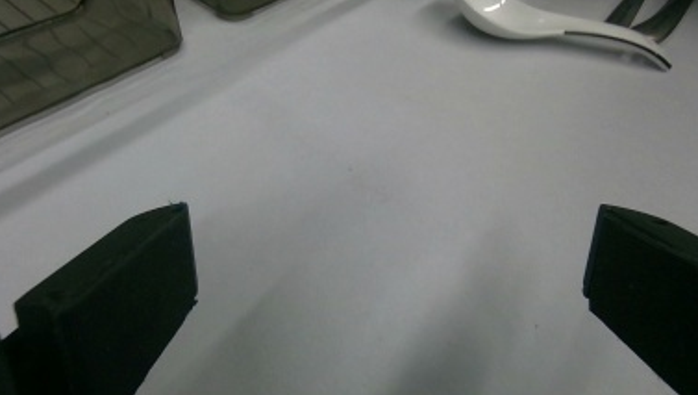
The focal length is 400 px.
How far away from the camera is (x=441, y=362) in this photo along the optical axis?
116mm

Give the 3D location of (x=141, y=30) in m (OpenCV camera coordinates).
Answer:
(-0.083, -0.066, 0.159)

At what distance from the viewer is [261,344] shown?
4.46 inches

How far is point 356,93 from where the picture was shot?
7.02 inches

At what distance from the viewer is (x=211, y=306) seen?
0.385 ft

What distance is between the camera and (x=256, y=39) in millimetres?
193

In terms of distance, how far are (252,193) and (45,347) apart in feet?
0.301

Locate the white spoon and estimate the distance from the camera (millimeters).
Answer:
(521, 17), 212 millimeters

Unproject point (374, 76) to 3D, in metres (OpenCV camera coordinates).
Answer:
(0.012, -0.056, 0.187)

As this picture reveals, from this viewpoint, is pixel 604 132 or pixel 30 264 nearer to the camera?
pixel 30 264

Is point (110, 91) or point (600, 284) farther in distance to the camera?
point (110, 91)

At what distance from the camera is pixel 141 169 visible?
142 mm

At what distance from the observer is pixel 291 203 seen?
14.1 cm

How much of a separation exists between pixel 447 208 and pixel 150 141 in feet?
0.370

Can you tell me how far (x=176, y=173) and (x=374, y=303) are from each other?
82 millimetres

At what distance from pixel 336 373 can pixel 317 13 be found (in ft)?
0.582

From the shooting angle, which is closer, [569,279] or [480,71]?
[569,279]

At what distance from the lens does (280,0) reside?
8.42 inches
